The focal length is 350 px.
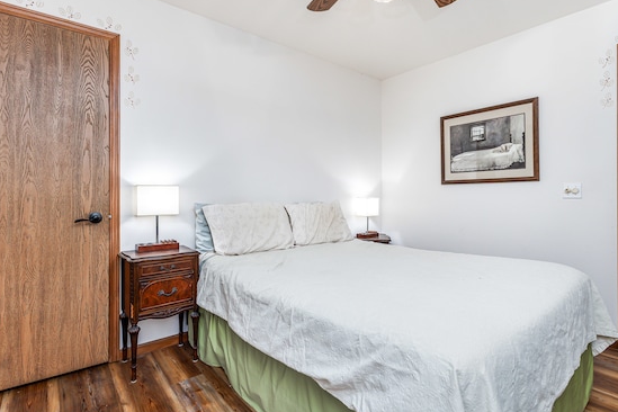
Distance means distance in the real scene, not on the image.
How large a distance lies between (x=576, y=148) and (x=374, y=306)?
240 centimetres

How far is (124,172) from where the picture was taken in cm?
237

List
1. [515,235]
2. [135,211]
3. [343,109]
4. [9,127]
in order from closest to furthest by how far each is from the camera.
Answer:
[9,127], [135,211], [515,235], [343,109]

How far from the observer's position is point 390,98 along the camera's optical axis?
158 inches

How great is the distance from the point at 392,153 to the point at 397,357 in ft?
10.4

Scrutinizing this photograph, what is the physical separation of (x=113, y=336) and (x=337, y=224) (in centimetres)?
187

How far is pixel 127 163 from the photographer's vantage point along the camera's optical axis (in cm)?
238

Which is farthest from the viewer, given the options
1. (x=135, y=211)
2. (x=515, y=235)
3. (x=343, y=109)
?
(x=343, y=109)

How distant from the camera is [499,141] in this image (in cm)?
307

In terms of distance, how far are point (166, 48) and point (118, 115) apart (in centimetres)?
63

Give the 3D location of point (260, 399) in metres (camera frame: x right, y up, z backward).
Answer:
(-0.24, -0.97, -1.77)

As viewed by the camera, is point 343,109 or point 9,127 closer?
point 9,127

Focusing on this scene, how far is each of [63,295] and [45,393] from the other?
1.75ft

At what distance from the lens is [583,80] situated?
259 centimetres

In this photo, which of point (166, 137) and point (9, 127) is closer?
point (9, 127)

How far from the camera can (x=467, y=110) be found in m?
3.29

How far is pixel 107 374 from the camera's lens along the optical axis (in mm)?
2205

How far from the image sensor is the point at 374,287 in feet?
5.19

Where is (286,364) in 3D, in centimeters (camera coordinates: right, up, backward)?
(-9, -67, -149)

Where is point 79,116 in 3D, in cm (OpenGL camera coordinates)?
(-145, 57, -220)

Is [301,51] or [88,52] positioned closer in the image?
[88,52]

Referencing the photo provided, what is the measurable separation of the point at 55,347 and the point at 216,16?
255 centimetres

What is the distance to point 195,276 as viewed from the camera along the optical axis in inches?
90.5
